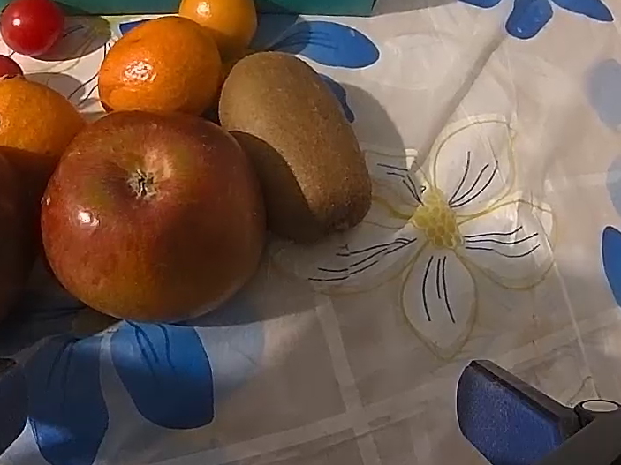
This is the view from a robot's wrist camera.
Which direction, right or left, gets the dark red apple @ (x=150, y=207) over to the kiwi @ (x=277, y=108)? right
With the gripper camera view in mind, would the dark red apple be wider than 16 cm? no
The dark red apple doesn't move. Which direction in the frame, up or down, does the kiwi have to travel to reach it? down
